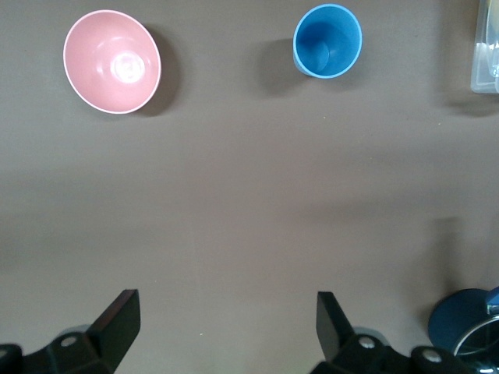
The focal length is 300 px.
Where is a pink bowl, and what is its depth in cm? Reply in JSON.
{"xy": [111, 54], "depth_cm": 45.1}
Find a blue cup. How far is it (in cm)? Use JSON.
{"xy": [328, 33], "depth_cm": 42.6}
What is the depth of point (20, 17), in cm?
45.2
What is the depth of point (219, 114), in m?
0.490
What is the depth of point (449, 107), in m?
0.486
